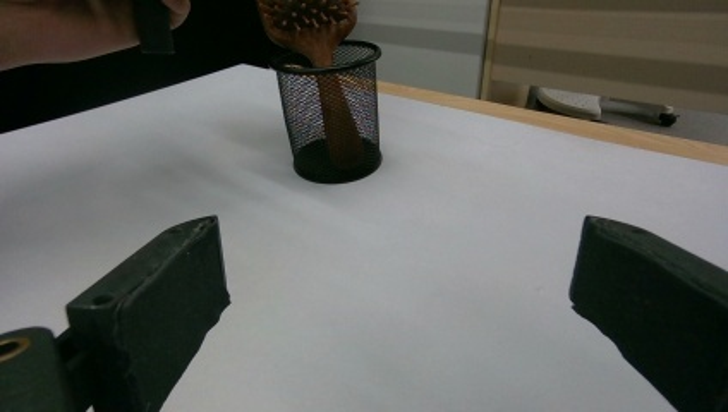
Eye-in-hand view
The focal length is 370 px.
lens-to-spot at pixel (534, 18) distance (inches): 49.2
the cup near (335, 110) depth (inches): 11.4
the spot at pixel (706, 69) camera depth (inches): 41.2
